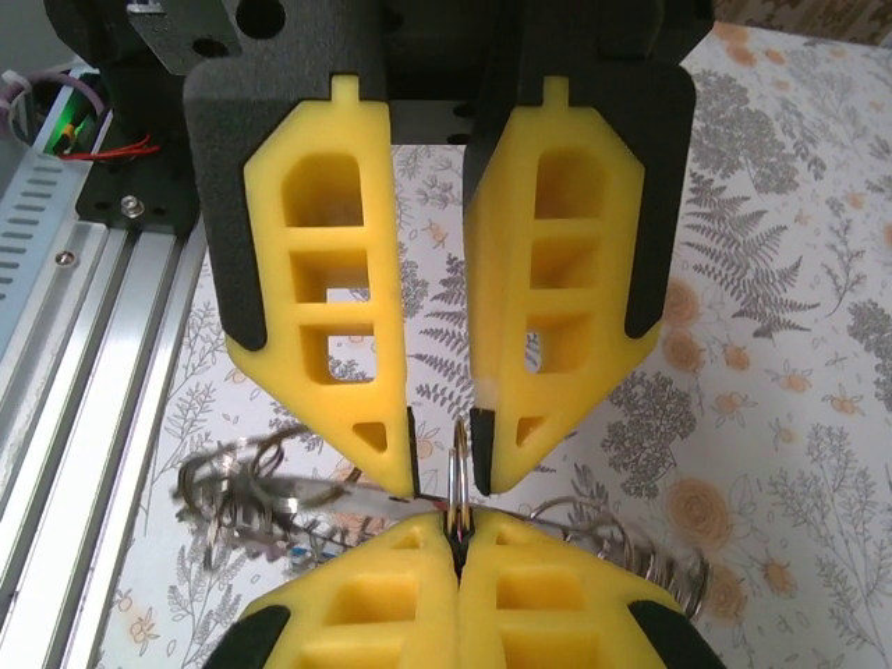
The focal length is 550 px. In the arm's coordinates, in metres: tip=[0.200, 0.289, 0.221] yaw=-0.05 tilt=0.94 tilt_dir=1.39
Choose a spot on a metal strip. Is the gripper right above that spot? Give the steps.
Metal strip: at (42, 613)
Where the gripper would land: (381, 598)
Gap right in the image ≈ -0.156 m
Gap up in the image ≈ -0.006 m
Image right, in the arm's axes = (cos(yaw), sin(yaw)) = (cos(-0.05), sin(-0.05)) = (0.999, -0.050)
Image up, in the arm's axes = (-sin(yaw), cos(yaw)) = (0.050, 0.999)
Move = gap right * image right + gap up * image up = -0.156 * (0.999, -0.050) + (-0.006) * (0.050, 0.999) = (-0.156, 0.002) m
Goal = tip + move = (0.200, 0.289) + (-0.156, 0.002) = (0.044, 0.291) m
Length of the move = sqrt((-0.156)^2 + 0.002^2) = 0.156 m
Lined up (within 0.02 m)? 0.156 >= 0.02, so no
